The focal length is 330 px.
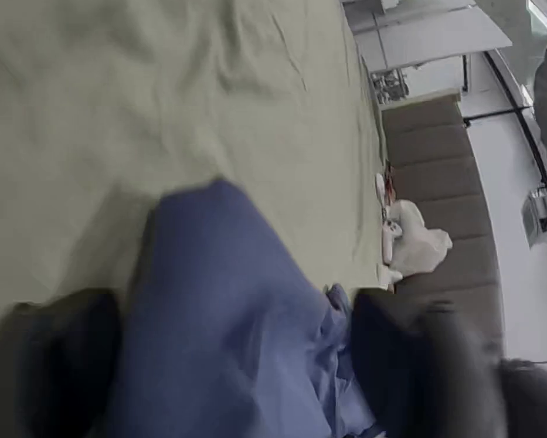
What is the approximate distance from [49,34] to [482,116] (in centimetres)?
200.3

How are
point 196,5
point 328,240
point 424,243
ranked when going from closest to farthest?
point 196,5, point 328,240, point 424,243

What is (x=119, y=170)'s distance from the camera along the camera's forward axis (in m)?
0.099

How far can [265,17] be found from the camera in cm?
23.8

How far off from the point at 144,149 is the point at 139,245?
34 mm

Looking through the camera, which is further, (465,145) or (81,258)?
(465,145)

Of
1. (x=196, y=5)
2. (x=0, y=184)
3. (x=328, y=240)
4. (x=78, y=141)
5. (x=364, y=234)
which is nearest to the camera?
(x=0, y=184)

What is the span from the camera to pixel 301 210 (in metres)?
0.265

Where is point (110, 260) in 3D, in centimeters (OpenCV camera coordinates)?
(-5.0, 1.5, 9.6)

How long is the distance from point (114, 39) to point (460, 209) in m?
1.152

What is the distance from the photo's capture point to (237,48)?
18.4cm

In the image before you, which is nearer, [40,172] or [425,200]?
[40,172]

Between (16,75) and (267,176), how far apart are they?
0.160 meters

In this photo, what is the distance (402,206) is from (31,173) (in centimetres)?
98.8

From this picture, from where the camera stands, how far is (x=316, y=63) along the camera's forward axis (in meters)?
0.390

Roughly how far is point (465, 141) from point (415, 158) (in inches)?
8.18

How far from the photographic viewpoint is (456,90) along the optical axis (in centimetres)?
122.2

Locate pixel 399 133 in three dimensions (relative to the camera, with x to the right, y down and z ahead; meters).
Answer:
(0.512, -0.323, 1.249)

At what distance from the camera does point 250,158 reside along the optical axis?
0.189 meters

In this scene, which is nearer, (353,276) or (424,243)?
(353,276)

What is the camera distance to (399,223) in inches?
36.68

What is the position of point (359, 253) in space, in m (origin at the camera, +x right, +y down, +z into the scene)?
(0.133, 0.057, 0.512)

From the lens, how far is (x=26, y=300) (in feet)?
0.224
